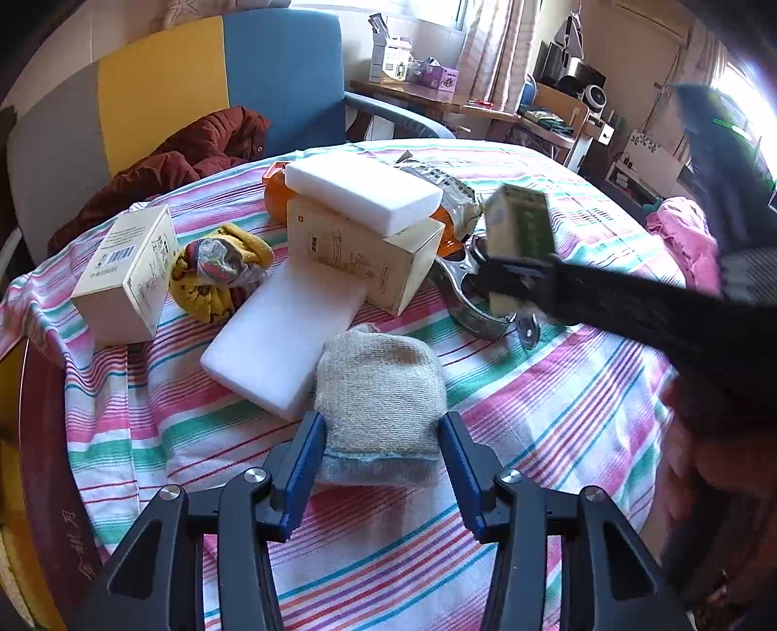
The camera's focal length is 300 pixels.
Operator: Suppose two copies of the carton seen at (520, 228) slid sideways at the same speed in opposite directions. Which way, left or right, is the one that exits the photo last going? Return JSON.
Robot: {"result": "left"}
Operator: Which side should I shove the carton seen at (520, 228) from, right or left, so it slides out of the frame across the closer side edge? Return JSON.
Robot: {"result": "left"}
